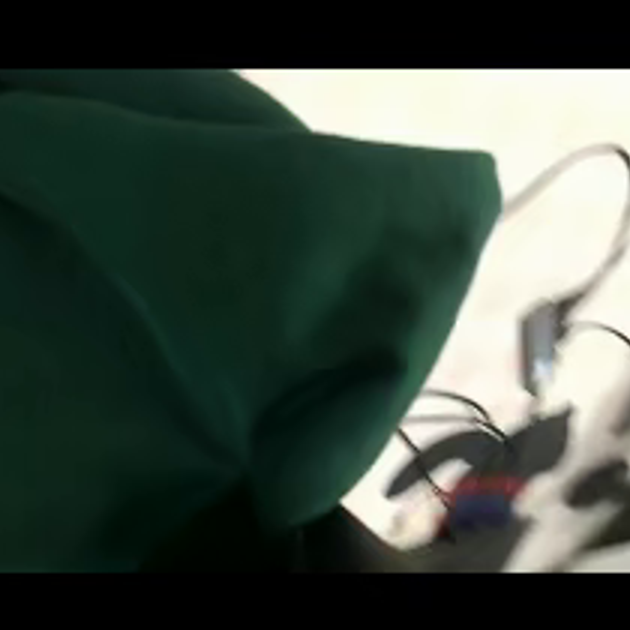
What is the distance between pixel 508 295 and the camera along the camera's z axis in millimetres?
665

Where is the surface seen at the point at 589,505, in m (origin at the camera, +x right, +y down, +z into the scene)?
(0.409, 0.286, 1.045)

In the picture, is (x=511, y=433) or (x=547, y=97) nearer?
(x=547, y=97)

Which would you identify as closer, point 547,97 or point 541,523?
point 547,97

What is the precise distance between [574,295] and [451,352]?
0.177 metres

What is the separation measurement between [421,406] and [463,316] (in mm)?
94

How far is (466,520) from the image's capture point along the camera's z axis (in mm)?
818

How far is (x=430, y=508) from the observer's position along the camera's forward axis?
29.69 inches

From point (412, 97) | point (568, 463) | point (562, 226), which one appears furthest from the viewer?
point (568, 463)

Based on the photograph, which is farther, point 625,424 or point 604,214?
point 625,424

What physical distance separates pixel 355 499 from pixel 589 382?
0.364m

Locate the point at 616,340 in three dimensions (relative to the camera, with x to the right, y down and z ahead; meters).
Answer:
(0.356, 0.031, 0.844)

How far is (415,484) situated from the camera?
712mm

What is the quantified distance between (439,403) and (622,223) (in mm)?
264

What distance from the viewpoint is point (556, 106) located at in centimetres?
58.4

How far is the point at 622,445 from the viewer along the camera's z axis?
100.9 centimetres

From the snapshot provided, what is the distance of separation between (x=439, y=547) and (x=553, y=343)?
10.66 inches

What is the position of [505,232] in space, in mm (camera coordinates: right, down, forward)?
(166, -71, 619)

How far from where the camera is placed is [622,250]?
2.467 ft

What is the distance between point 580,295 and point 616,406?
0.868ft

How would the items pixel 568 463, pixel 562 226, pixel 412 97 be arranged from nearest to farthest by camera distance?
pixel 412 97
pixel 562 226
pixel 568 463

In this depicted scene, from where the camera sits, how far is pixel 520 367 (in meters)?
0.737

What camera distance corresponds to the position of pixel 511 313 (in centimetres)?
68.1
